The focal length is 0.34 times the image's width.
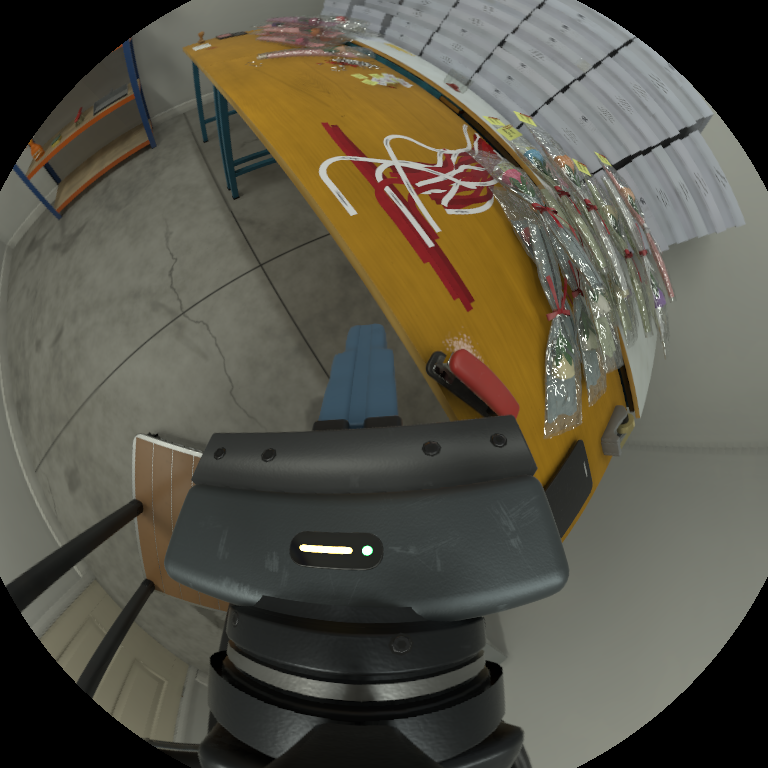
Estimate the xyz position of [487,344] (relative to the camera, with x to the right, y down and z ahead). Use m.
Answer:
(0.158, -0.060, 0.371)

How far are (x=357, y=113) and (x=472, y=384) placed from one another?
609 millimetres

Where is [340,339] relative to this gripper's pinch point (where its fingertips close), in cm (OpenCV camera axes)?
(-17.3, -16.3, 90.7)

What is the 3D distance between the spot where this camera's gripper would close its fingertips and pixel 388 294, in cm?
19.6

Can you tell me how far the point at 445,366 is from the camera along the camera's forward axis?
301 mm

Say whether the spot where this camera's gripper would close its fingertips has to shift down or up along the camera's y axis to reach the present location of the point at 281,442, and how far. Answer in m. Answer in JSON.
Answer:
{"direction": "down", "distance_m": 0.039}

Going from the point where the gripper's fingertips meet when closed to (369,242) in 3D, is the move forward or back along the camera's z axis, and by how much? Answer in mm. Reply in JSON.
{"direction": "forward", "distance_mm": 169}

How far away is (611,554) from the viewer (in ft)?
2.271

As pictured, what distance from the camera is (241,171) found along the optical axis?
775mm

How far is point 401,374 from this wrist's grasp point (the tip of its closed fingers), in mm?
988

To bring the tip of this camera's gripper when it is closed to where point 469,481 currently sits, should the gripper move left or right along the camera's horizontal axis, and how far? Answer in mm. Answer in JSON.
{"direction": "right", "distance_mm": 28}

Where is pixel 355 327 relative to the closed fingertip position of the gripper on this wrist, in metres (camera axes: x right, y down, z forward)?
(-0.007, -0.008, -0.012)

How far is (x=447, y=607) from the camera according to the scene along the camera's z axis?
3.2 cm

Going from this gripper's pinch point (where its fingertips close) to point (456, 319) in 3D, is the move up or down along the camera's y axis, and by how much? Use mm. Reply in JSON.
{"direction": "up", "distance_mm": 70}

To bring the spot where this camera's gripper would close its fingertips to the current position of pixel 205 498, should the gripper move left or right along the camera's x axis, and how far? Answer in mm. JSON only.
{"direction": "left", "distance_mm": 38}

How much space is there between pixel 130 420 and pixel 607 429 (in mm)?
1690

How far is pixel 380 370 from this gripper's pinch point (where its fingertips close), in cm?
4.9

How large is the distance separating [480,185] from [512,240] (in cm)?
14.6

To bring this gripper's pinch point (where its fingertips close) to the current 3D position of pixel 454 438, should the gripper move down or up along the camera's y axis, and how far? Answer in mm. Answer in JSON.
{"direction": "down", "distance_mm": 37}

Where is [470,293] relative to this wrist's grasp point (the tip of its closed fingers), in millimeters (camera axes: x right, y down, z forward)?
(142, -117, 216)
